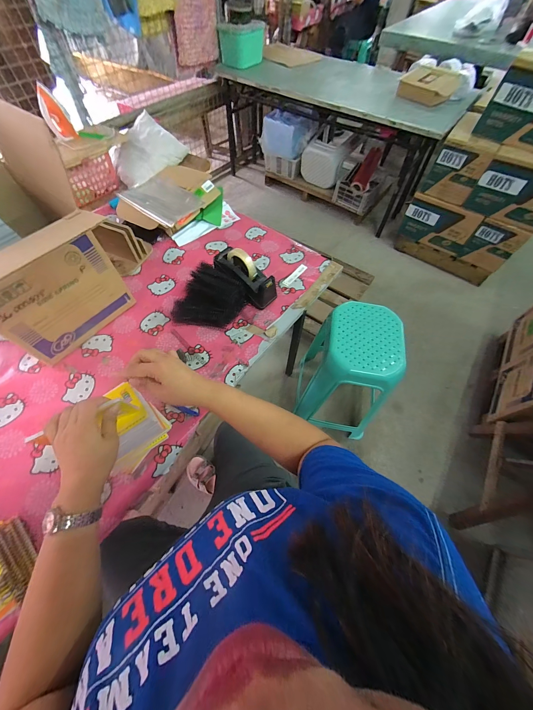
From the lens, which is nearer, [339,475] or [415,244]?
[339,475]

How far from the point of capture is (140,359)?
40.7 centimetres

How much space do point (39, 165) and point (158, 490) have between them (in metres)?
1.081

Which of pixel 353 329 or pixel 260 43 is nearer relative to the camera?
pixel 353 329

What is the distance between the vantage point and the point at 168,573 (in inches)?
11.01

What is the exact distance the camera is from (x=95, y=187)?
1538 millimetres

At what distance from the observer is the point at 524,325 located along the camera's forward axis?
1.271 metres

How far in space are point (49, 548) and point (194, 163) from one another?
1.917m

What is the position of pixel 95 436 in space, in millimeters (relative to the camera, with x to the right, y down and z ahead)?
(-230, 110, 350)

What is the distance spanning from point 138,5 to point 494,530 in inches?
120.50

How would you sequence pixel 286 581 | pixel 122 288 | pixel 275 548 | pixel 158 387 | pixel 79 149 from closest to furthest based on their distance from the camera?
pixel 286 581, pixel 275 548, pixel 158 387, pixel 122 288, pixel 79 149

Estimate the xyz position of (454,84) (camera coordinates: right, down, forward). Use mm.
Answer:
(1058, -1525, 1462)

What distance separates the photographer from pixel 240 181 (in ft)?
7.699

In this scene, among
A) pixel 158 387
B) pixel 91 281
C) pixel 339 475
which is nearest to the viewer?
pixel 339 475

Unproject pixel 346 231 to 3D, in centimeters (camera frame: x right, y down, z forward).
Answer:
(63.2, -97.1, 204.4)

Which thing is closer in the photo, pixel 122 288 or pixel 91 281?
pixel 91 281

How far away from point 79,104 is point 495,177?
2.272 m

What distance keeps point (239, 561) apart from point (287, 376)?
47.48 inches

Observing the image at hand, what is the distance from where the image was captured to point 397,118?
4.642 ft

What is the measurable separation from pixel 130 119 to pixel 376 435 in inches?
97.61

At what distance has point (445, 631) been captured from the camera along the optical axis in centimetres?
14.2

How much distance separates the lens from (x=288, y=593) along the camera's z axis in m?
0.195

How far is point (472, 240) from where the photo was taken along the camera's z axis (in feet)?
5.073
